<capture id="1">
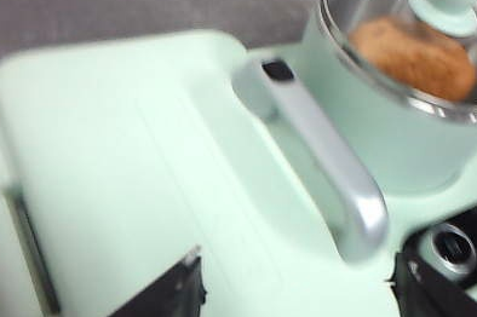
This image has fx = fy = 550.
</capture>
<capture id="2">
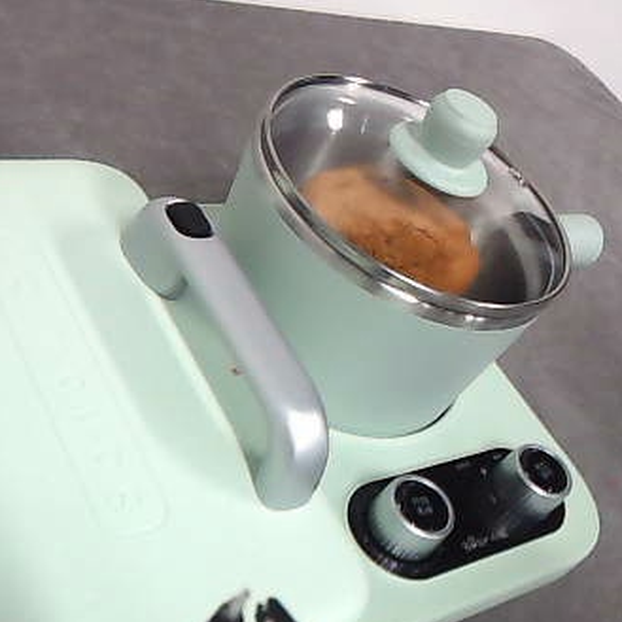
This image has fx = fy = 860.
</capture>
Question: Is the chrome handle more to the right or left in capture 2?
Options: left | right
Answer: left

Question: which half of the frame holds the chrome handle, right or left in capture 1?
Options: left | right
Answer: right

